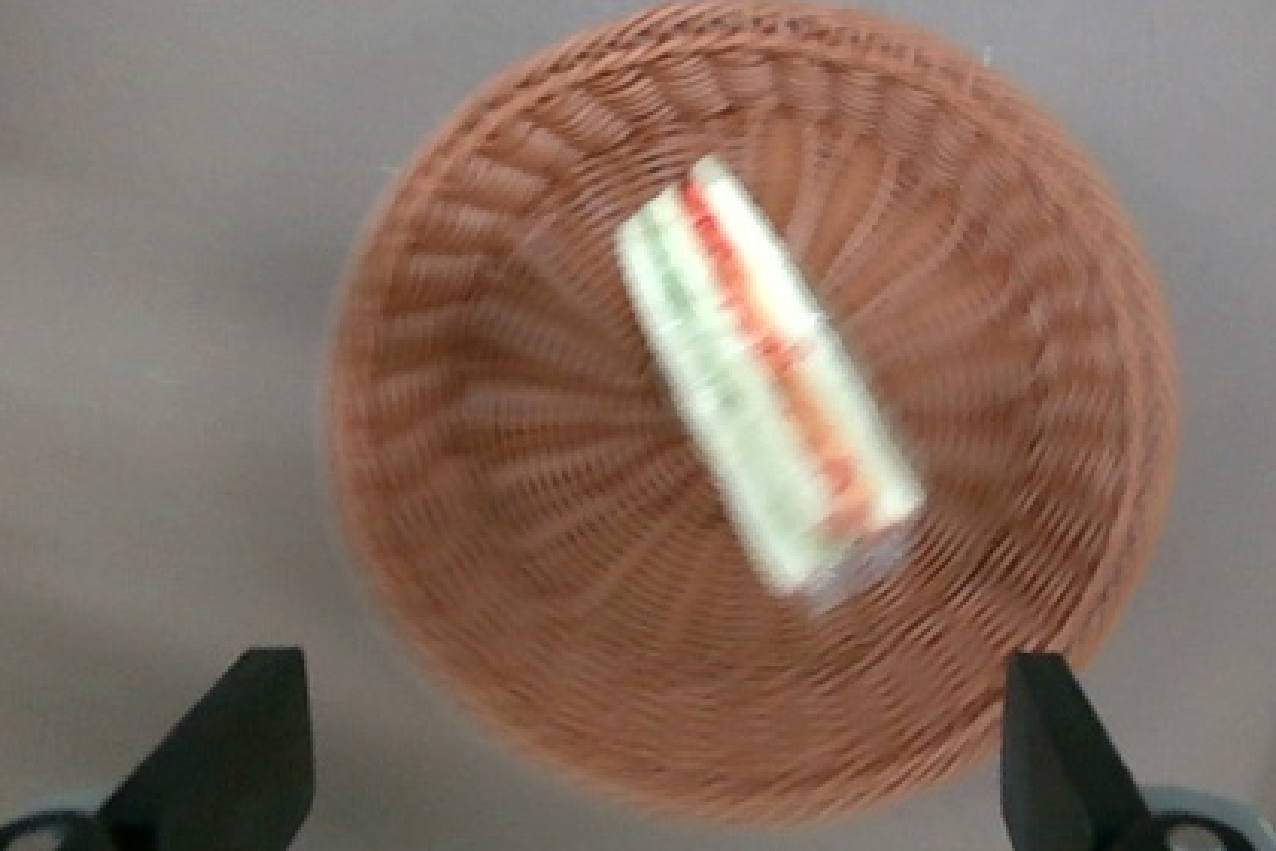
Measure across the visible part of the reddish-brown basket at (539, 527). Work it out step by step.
Real size ~ 28.8 cm
Edges: (453, 686), (1049, 122)
Apparent size = sqrt((1049 - 453)**2 + (686 - 122)**2) = 821 px
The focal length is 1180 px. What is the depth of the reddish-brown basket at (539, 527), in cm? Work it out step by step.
Distance from the camera = focal length * real size / apparent size = 1180 * 28.8 / 821 = 41.4 cm
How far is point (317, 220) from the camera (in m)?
0.45
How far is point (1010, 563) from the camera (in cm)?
44.3
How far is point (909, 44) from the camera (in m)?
0.38
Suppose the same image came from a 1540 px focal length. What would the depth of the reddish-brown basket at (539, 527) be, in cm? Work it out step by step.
Distance from the camera = focal length * real size / apparent size = 1540 * 28.8 / 821 = 54.0 cm
